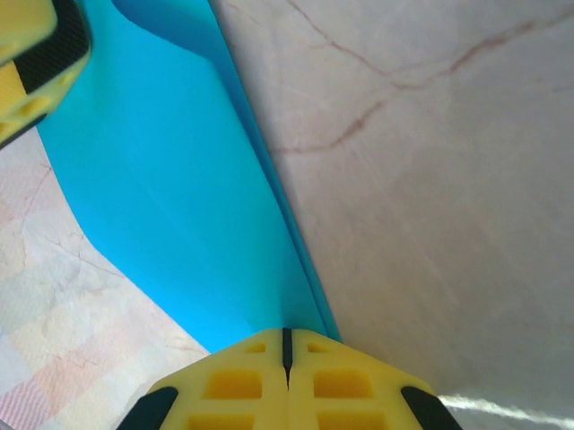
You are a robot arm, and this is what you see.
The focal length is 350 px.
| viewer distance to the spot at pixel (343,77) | 0.064 m |
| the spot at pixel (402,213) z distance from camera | 0.068 m |
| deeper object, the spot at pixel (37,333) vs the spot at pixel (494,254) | the spot at pixel (37,333) |
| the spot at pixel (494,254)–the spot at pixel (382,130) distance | 0.029 m |
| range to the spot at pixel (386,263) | 0.073 m |
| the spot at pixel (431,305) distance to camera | 0.071 m |
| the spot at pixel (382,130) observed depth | 0.064 m |
